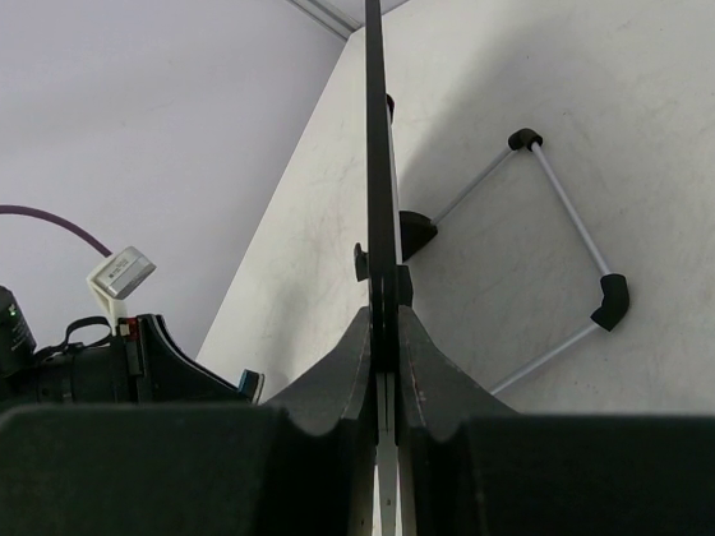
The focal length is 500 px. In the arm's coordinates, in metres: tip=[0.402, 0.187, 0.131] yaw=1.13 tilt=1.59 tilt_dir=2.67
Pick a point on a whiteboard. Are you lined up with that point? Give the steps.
Whiteboard: at (373, 102)
Spot straight below the gripper: (617, 424)
Offset right in the picture: about 0.032 m (measured in the arm's xy plane; from this camera angle, the point appears left of the landing spot)
Offset up in the picture: about 0.047 m
Picture right, in the arm's axes = (cos(yaw), sin(yaw)) = (cos(1.13), sin(1.13)) = (0.427, 0.904)
Picture up, in the arm's axes = (-sin(yaw), cos(yaw)) = (-0.904, 0.427)
Move = offset right * picture right + offset up * picture up = 0.032 * (0.427, 0.904) + 0.047 * (-0.904, 0.427) = (-0.029, 0.049) m
Goal = tip + move = (0.402, 0.187) + (-0.029, 0.049) = (0.373, 0.236) m
Length of the move = sqrt((-0.029)^2 + 0.049^2) = 0.057 m
Lined up (within 0.02 m)? 0.057 >= 0.02, so no
